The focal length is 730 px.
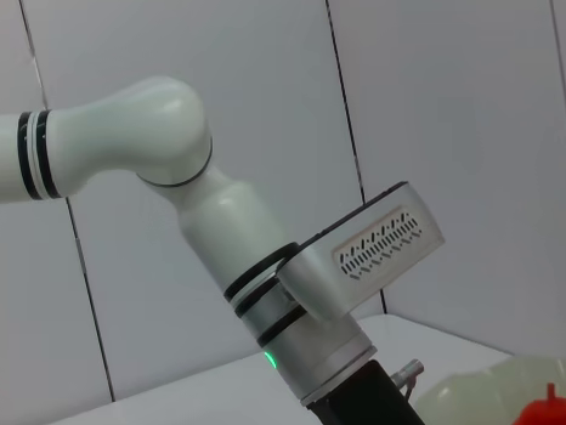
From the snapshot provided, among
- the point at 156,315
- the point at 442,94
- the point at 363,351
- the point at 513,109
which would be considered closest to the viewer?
the point at 363,351

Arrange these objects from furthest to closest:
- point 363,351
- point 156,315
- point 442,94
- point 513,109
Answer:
point 156,315
point 442,94
point 513,109
point 363,351

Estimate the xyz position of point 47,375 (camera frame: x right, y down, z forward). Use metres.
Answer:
(-0.289, 0.201, 0.909)

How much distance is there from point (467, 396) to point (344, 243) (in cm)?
29.9

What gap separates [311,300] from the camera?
16.92 inches

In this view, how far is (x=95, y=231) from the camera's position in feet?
3.002

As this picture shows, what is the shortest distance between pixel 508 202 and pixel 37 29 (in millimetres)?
574

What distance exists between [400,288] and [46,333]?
0.468m

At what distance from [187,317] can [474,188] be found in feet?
1.326

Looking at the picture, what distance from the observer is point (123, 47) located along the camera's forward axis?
2.971 feet

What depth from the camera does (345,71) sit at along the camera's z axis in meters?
1.002

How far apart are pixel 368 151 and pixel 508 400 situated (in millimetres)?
428

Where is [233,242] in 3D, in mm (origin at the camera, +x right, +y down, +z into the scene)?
(-31, 19, 465)

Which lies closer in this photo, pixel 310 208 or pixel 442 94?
pixel 442 94

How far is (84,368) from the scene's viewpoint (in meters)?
0.925

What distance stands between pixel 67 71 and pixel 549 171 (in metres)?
0.559

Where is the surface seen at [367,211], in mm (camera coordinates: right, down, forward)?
(50, 0, 436)

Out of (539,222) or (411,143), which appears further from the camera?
(411,143)

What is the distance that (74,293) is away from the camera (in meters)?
0.912

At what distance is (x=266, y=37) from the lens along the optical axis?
0.974m

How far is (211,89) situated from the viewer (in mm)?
953

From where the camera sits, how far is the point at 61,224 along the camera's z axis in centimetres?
89.8

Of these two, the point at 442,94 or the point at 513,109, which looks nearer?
the point at 513,109
